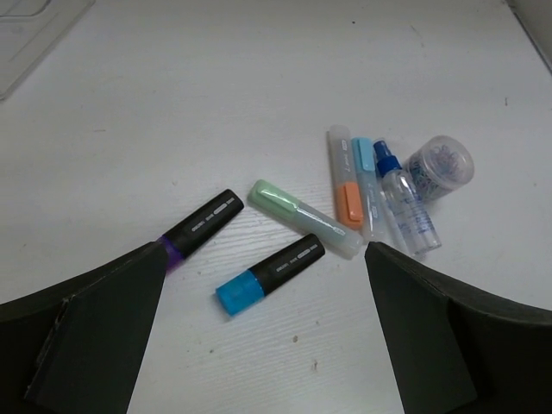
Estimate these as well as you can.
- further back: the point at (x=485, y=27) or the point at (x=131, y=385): the point at (x=485, y=27)
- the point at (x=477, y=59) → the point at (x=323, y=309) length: 473 millimeters
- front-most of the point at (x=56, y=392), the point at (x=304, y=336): the point at (x=56, y=392)
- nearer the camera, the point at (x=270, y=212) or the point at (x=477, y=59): the point at (x=270, y=212)
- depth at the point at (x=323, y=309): 301 millimeters
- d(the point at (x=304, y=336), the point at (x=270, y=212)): 115 millimeters
